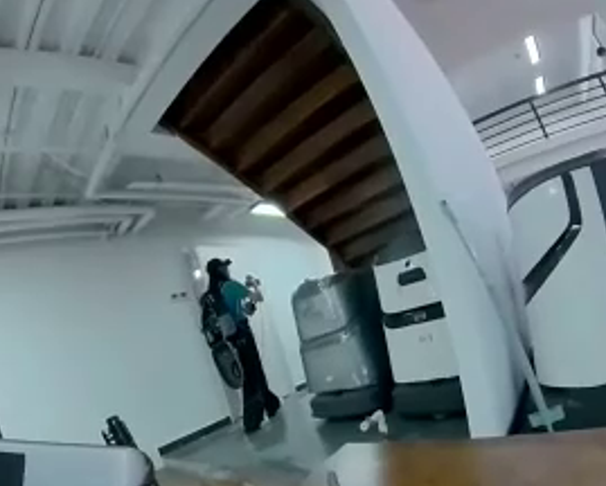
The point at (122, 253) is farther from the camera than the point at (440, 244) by 2.0 meters.
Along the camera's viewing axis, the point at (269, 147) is 2.5 meters out.
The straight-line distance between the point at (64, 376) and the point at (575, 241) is 3.4 meters.
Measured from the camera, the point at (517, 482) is 0.3 meters away.
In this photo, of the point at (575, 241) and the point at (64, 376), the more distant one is the point at (64, 376).
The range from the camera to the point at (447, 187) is 1.3 meters.
